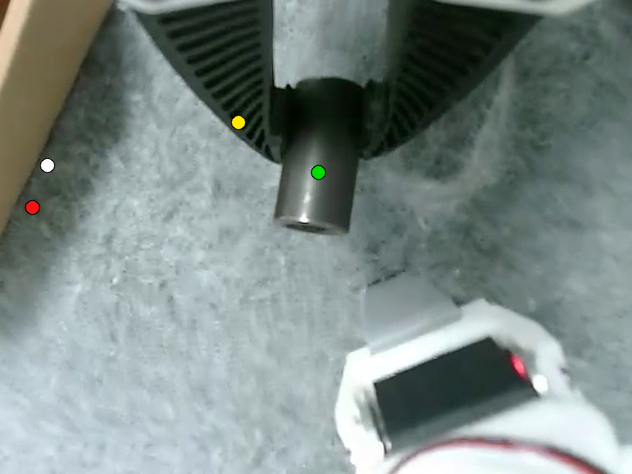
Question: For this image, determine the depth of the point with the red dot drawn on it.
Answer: The depth of the point with the red dot drawn on it is 19.9 centimeters.

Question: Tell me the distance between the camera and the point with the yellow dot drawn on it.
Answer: The z-distance from the camera to the point with the yellow dot drawn on it is 11.4 centimeters.

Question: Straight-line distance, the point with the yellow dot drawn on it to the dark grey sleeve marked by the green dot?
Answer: Going straight from the point with the yellow dot drawn on it to the dark grey sleeve marked by the green dot covers 2.4 centimeters.

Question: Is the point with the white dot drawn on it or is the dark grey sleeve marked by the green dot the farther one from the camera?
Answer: Between the point with the white dot drawn on it and the dark grey sleeve marked by the green dot, the object deeper in the scene is the point with the white dot drawn on it.

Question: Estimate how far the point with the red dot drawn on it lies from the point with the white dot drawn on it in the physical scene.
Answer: The point with the red dot drawn on it lies at a distance from the point with the white dot drawn on it of about 2.2 centimeters.

